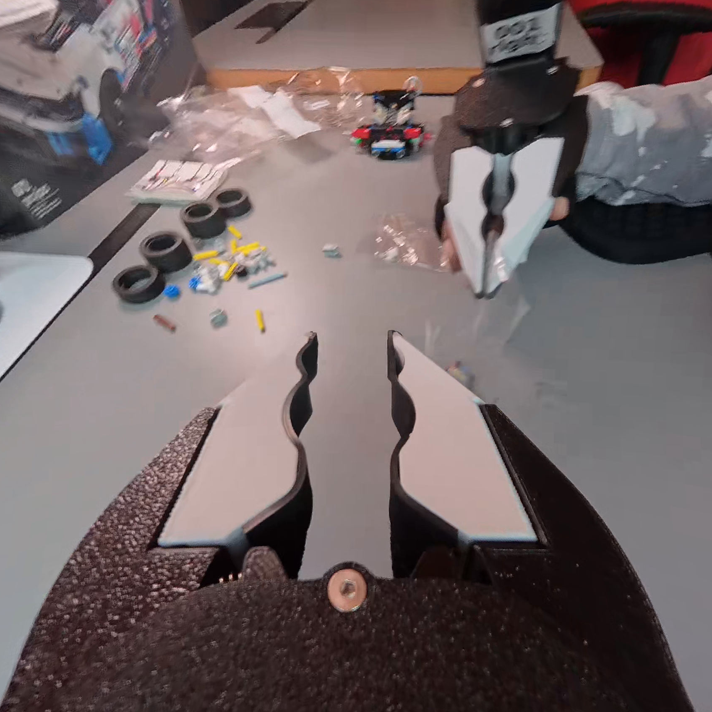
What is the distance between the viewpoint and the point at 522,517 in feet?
0.21

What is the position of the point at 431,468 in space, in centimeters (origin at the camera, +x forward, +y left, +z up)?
(7.6, -1.7, -2.6)

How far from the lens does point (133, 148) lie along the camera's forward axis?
1.629 ft

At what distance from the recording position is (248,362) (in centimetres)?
27.3

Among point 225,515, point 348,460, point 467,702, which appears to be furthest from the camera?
point 348,460

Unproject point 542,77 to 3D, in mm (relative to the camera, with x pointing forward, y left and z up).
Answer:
(220, -117, 174)

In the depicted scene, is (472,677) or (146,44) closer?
(472,677)

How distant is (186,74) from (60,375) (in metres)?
0.53

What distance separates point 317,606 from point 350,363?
220 mm

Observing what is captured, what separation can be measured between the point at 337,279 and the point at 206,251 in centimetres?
15.0

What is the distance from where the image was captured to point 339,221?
0.38m

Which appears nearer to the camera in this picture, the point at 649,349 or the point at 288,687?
the point at 288,687

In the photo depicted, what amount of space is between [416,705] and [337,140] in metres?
0.58

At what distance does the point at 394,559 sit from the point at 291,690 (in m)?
0.16

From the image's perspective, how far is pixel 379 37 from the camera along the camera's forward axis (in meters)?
0.66

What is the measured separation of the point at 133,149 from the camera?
1.630 ft

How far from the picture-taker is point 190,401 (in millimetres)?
255

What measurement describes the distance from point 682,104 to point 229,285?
0.41 meters

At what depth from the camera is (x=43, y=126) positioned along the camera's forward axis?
15.57 inches

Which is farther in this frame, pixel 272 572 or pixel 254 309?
pixel 254 309

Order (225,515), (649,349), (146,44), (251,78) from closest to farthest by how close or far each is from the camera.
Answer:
(225,515) → (649,349) → (146,44) → (251,78)

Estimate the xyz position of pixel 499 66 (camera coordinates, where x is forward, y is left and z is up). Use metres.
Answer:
(0.234, -0.096, 0.191)

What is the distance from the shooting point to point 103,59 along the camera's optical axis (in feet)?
1.44
